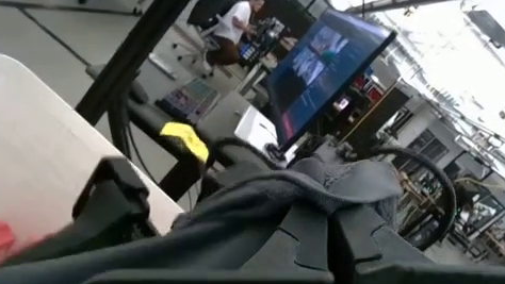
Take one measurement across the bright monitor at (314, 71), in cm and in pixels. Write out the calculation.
True span ≈ 40.7 cm
Edges: (273, 114), (364, 20)
Span in pixels = √((364 - 273)² + (114 - 20)²) = 131 px
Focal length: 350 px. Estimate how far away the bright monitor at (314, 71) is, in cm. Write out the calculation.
Distance = focal length × true span / span in pixels = 350 × 40.7 / 131 = 108.7 cm
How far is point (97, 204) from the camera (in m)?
0.207
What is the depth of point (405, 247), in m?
0.066
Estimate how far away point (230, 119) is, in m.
1.203
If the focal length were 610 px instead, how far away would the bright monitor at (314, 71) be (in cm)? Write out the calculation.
Distance = focal length × true span / span in pixels = 610 × 40.7 / 131 = 189.5 cm
